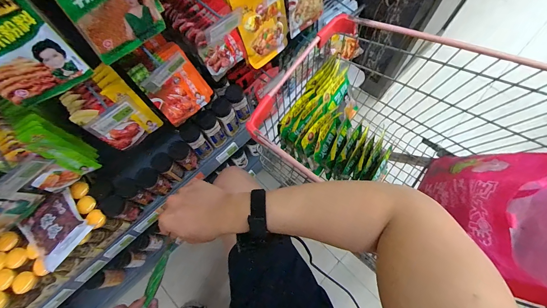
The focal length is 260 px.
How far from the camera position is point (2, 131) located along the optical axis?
49.2cm

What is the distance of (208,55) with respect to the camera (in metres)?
0.653

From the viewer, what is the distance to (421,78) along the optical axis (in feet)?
3.794

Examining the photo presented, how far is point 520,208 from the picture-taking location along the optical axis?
577 millimetres

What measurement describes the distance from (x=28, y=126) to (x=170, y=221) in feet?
1.264

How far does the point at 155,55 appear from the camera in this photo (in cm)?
55.4

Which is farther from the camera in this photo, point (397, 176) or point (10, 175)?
point (397, 176)

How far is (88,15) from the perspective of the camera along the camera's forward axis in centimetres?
40.9

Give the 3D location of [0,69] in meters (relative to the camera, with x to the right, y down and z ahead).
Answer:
(-0.404, -0.125, 0.383)

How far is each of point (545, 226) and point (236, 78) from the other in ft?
2.873

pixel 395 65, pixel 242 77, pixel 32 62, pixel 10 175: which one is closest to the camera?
pixel 32 62

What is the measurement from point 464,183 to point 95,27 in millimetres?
758

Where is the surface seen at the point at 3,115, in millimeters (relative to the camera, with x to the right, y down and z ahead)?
(-528, -75, 505)

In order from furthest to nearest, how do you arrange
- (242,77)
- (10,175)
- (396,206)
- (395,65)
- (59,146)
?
1. (395,65)
2. (242,77)
3. (59,146)
4. (10,175)
5. (396,206)

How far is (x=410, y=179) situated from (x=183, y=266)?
92.0 cm

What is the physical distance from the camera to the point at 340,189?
33.8 cm

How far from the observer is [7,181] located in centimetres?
43.8

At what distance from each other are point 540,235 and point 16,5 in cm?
97.0

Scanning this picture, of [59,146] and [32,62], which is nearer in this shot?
[32,62]

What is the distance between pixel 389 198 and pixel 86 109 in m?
0.567

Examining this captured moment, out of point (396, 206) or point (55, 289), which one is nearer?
point (396, 206)

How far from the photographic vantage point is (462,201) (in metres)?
0.555

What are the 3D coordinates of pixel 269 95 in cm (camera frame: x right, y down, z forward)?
(-0.8, -11.6, 51.1)
